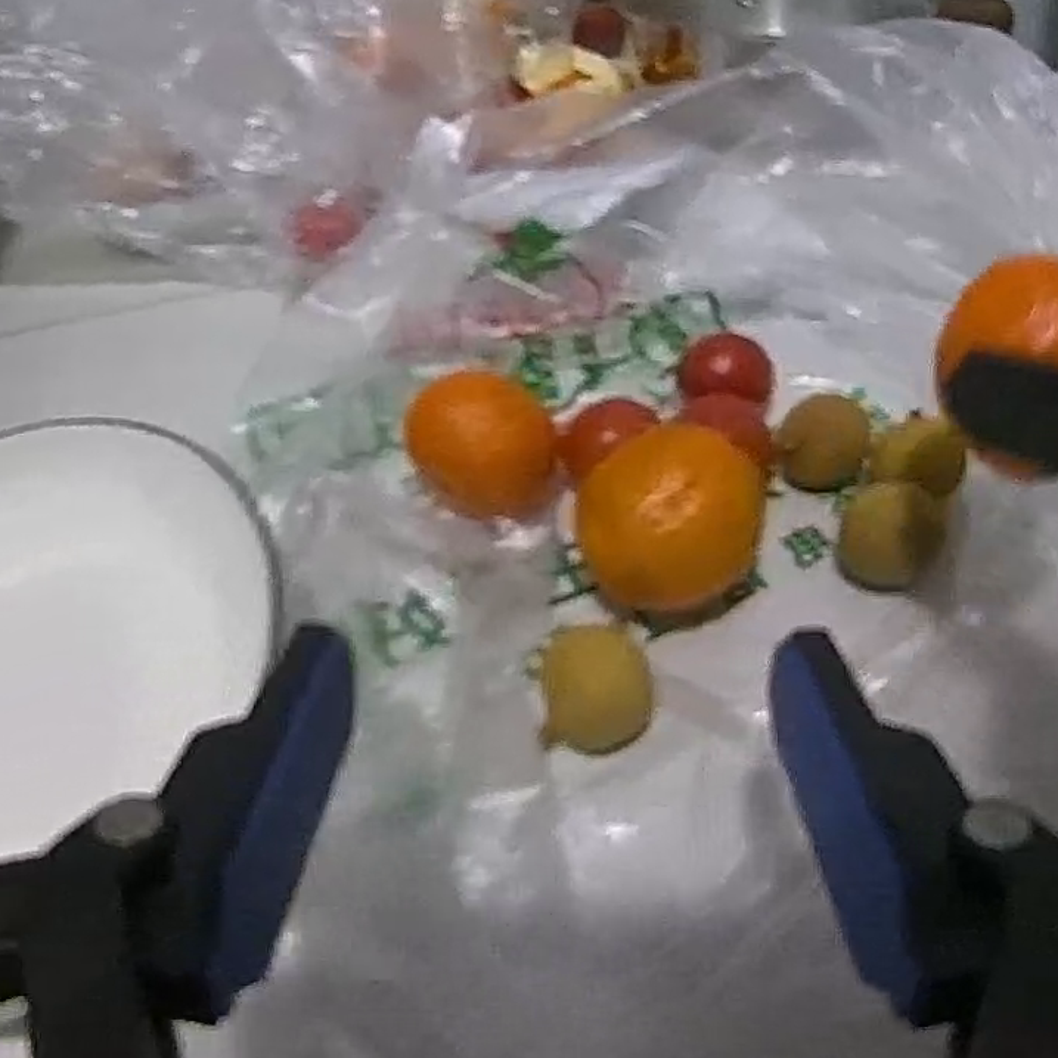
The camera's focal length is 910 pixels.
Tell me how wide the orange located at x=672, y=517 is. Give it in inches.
1.7 inches
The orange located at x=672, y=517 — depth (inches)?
7.6 inches
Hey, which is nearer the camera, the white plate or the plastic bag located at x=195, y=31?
the white plate
